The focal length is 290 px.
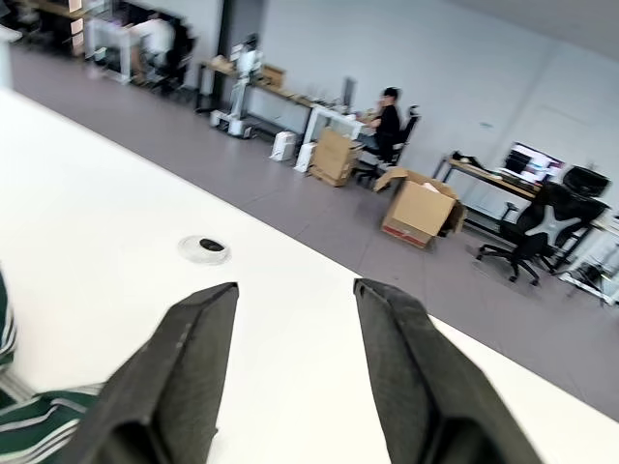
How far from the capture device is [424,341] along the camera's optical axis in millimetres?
62

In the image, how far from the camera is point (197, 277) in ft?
0.946

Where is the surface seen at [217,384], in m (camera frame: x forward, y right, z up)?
(0.079, -0.024, -0.035)

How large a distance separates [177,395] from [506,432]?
0.059 m

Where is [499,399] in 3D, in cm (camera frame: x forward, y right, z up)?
(5.6, 3.7, -2.8)

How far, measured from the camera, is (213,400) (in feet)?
0.257

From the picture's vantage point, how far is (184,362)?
0.060 meters

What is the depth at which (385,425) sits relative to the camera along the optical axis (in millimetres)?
74

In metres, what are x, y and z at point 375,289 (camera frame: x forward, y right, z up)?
(0.084, 0.020, -0.011)

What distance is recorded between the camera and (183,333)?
6.5cm

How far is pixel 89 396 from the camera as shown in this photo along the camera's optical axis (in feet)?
0.532

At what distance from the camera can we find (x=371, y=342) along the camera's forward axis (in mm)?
83

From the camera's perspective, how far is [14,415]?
0.455ft

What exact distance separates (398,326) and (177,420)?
50 mm
